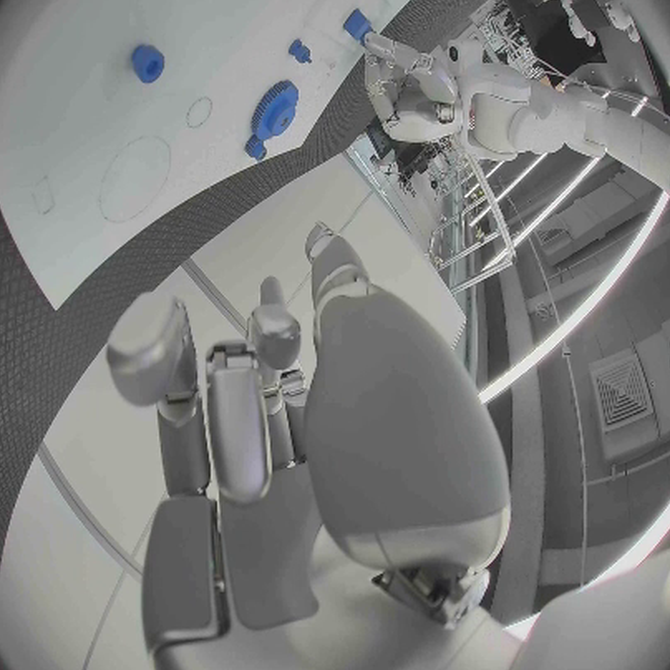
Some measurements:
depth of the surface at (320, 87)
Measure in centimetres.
23 centimetres.
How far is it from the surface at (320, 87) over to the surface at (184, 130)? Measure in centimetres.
20 centimetres.
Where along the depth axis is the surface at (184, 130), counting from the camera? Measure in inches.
5 inches.
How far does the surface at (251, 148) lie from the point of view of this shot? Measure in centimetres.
21 centimetres.
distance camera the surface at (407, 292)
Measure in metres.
1.22 metres.
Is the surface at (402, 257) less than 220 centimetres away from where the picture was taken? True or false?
True.
